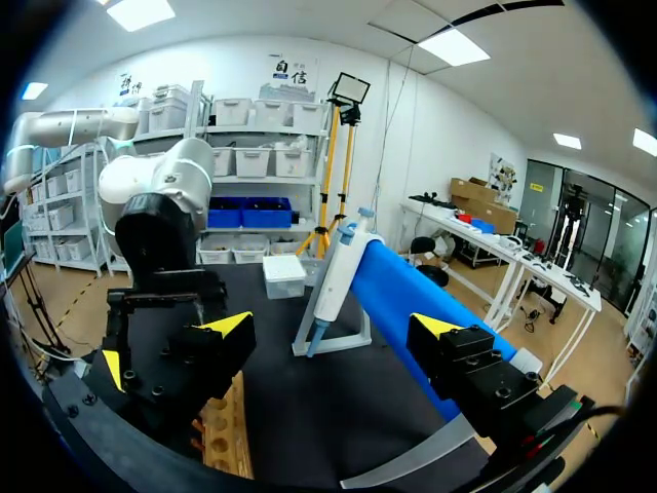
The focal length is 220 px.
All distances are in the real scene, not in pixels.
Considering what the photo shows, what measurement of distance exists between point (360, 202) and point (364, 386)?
2364 mm

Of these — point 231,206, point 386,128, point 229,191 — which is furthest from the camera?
point 386,128

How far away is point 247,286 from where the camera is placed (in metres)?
0.580

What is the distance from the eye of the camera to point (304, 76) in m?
1.838

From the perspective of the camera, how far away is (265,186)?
2.175 meters

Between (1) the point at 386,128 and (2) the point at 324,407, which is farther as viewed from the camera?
(1) the point at 386,128

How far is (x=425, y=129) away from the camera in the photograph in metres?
2.486

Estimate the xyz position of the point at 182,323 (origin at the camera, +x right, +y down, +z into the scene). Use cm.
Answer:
(-34.9, 19.2, 38.5)

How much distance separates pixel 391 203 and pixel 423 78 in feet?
6.294

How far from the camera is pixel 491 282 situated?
228.1 centimetres

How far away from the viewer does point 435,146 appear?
2620 mm

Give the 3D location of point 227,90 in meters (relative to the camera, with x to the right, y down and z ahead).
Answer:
(-1.096, -1.545, 1.655)

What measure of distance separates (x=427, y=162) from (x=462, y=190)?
638 mm

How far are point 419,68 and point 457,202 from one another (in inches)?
80.45

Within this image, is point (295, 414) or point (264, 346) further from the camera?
point (264, 346)

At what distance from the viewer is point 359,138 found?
2.274 metres

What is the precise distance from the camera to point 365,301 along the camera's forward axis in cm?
22.6
